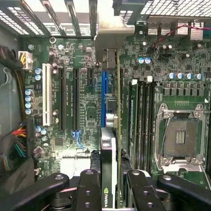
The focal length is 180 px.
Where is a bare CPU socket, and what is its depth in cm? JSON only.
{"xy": [180, 136], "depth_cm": 26.9}
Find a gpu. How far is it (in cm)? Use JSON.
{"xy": [109, 149], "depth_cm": 13.3}
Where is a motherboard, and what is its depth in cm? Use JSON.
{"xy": [78, 97], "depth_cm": 25.9}
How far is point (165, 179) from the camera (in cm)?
9.8
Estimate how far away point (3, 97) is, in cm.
21.4
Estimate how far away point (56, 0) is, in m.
0.149
